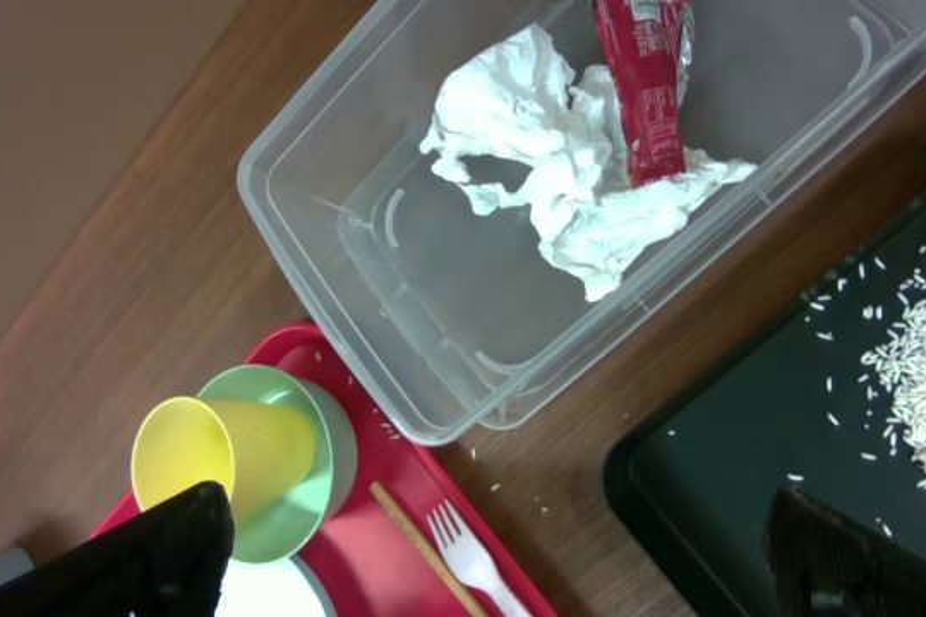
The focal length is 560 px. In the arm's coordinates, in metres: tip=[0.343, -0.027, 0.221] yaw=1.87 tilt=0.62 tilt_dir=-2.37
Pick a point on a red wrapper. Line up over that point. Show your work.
Red wrapper: pixel (637, 24)
Going straight down, the gripper lands at: (627, 413)
Gap right in the image ≈ 0.013 m
Gap up in the image ≈ 0.208 m
Image right, in the arm's axes = (cos(yaw), sin(yaw)) = (cos(1.87), sin(1.87)) = (-0.295, 0.956)
Image up, in the arm's axes = (-sin(yaw), cos(yaw)) = (-0.956, -0.295)
Move = gap right * image right + gap up * image up = 0.013 * (-0.295, 0.956) + 0.208 * (-0.956, -0.295) = (-0.203, -0.049) m
Goal = tip + move = (0.343, -0.027) + (-0.203, -0.049) = (0.140, -0.076) m
Length of the move = sqrt((-0.203)^2 + (-0.049)^2) = 0.209 m
Lined up to begin with (within 0.02 m)? 0.209 >= 0.02, so no
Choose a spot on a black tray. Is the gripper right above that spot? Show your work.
Black tray: pixel (698, 468)
Going straight down, the gripper lands at: (627, 413)
Gap right in the image ≈ 0.036 m
Gap up in the image ≈ -0.028 m
Image right, in the arm's axes = (cos(yaw), sin(yaw)) = (cos(1.87), sin(1.87)) = (-0.295, 0.956)
Image up, in the arm's axes = (-sin(yaw), cos(yaw)) = (-0.956, -0.295)
Move = gap right * image right + gap up * image up = 0.036 * (-0.295, 0.956) + (-0.028) * (-0.956, -0.295) = (0.016, 0.043) m
Goal = tip + move = (0.343, -0.027) + (0.016, 0.043) = (0.359, 0.016) m
Length of the move = sqrt(0.016^2 + 0.043^2) = 0.046 m
Lined up (within 0.02 m)? 0.046 >= 0.02, so no
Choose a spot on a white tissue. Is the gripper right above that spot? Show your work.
White tissue: pixel (505, 117)
Going straight down, the gripper lands at: (627, 413)
Gap right in the image ≈ -0.052 m
Gap up in the image ≈ 0.153 m
Image right, in the arm's axes = (cos(yaw), sin(yaw)) = (cos(1.87), sin(1.87)) = (-0.295, 0.956)
Image up, in the arm's axes = (-sin(yaw), cos(yaw)) = (-0.956, -0.295)
Move = gap right * image right + gap up * image up = -0.052 * (-0.295, 0.956) + 0.153 * (-0.956, -0.295) = (-0.131, -0.095) m
Goal = tip + move = (0.343, -0.027) + (-0.131, -0.095) = (0.212, -0.122) m
Length of the move = sqrt((-0.131)^2 + (-0.095)^2) = 0.162 m
Lined up (within 0.02 m)? 0.162 >= 0.02, so no
